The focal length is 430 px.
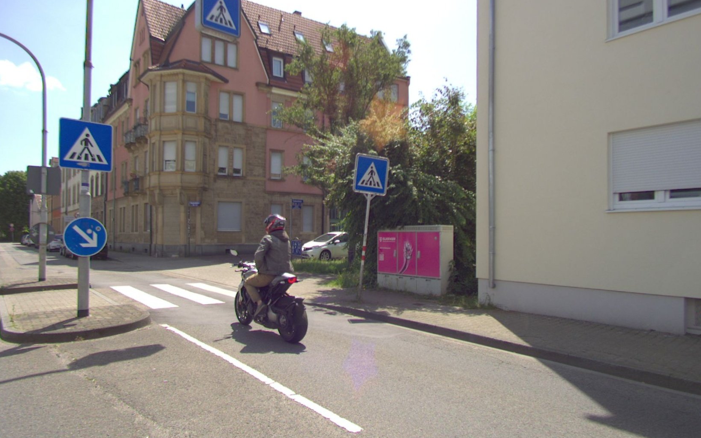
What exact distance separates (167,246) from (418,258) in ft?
61.9

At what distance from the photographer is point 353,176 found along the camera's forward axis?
1114cm

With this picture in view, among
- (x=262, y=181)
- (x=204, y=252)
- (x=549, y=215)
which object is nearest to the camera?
(x=549, y=215)

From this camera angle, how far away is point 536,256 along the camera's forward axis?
319 inches

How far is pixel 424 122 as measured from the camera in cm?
1110

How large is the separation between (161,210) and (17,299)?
18.5 metres

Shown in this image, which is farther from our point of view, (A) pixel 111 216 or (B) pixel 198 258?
(A) pixel 111 216

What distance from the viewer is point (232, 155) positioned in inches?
1047

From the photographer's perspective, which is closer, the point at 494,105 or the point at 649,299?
the point at 649,299

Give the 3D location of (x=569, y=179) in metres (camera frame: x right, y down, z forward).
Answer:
(3.78, -0.66, 7.70)

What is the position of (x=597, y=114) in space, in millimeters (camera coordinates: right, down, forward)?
(4091, -1684, 7433)

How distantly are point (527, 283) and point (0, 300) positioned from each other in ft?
31.0

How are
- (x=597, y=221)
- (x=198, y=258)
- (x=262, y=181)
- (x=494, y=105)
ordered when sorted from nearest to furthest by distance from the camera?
(x=597, y=221), (x=494, y=105), (x=198, y=258), (x=262, y=181)

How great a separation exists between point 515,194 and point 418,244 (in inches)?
103

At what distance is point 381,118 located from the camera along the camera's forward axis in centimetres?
1113

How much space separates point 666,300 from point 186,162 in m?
23.4

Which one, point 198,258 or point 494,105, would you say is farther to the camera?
point 198,258

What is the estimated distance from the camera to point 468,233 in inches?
428

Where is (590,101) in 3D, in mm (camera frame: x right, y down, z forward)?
(3997, -1911, 7468)

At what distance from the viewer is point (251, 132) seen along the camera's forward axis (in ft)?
89.1

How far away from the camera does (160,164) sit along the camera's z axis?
24313mm

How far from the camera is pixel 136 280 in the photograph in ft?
33.7

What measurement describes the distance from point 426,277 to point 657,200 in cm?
464
